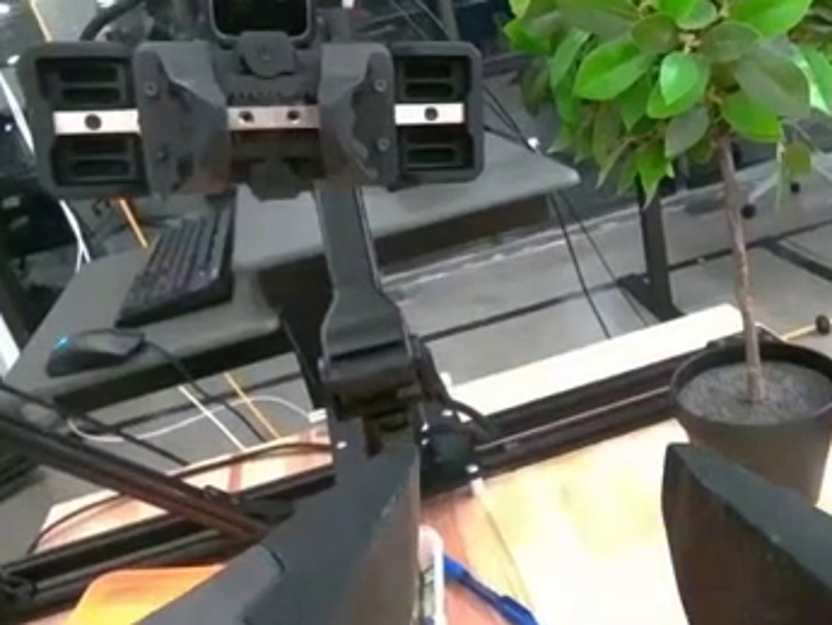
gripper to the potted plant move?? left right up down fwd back 9.5 cm right; 6.4 cm up; 31.5 cm forward
